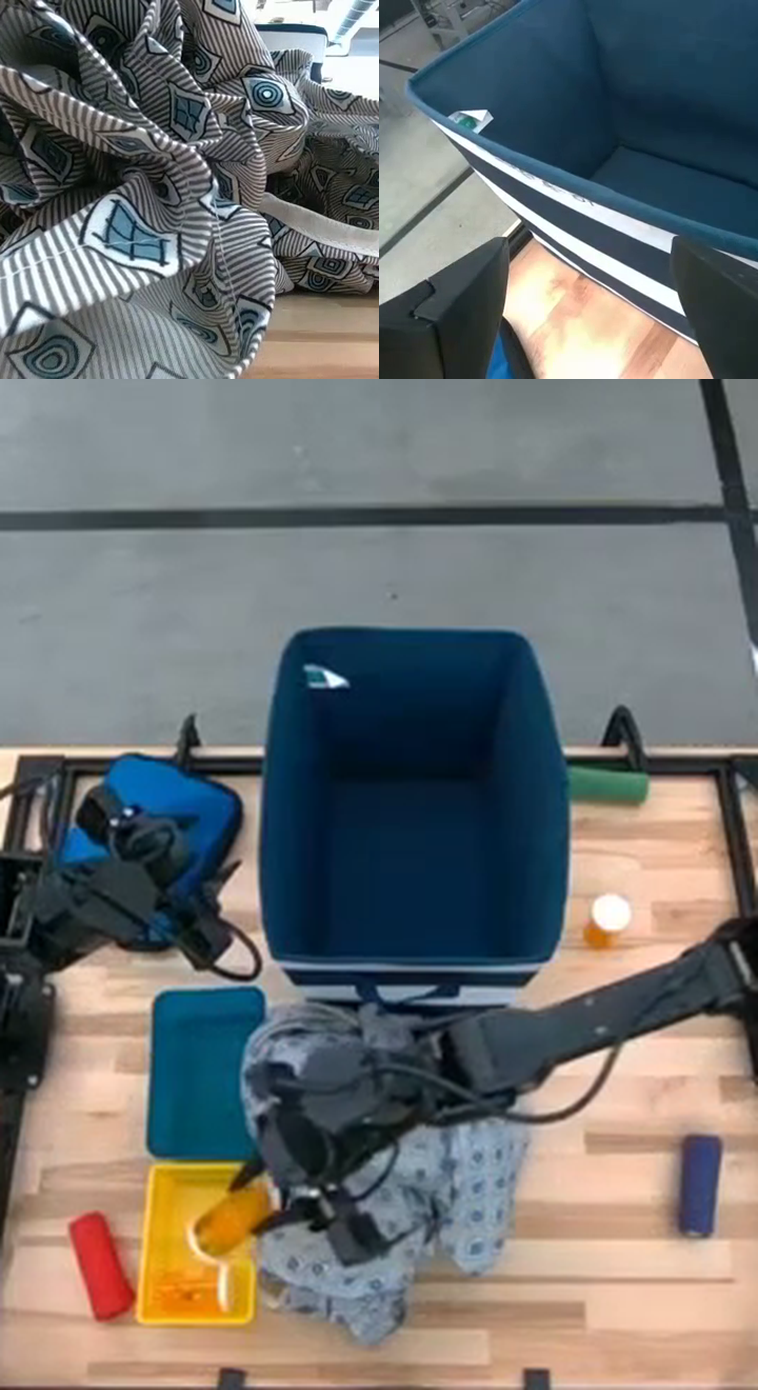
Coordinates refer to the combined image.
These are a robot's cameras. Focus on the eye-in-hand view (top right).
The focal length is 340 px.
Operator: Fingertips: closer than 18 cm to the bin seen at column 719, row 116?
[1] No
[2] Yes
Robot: 1
